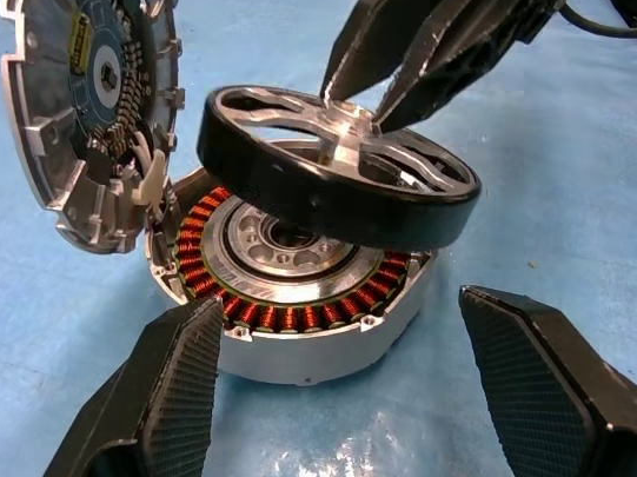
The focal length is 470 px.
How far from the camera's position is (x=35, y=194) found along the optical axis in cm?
8.3

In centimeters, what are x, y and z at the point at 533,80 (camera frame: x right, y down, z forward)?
(13.5, -9.9, 29.8)

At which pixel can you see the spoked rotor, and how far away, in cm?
[276,184], 9.9 cm

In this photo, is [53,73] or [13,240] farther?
[13,240]

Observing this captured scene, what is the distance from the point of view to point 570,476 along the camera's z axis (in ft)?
0.223

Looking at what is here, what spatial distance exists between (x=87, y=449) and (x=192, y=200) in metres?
0.109

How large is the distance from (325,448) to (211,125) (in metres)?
0.091

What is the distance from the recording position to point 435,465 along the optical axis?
126 mm

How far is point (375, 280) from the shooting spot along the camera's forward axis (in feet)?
0.444

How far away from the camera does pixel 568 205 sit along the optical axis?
0.681 ft

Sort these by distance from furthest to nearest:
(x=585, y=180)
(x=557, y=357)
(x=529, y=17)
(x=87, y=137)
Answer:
(x=585, y=180) > (x=529, y=17) > (x=87, y=137) > (x=557, y=357)

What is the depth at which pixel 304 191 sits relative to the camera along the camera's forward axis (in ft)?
0.318

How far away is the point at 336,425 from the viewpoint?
131mm

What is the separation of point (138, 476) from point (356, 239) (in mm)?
63

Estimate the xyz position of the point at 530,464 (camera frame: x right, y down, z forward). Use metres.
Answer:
(0.035, 0.038, 0.078)

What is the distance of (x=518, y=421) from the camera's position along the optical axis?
0.266 ft

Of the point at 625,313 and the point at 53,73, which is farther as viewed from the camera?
the point at 625,313

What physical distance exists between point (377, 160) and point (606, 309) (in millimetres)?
104
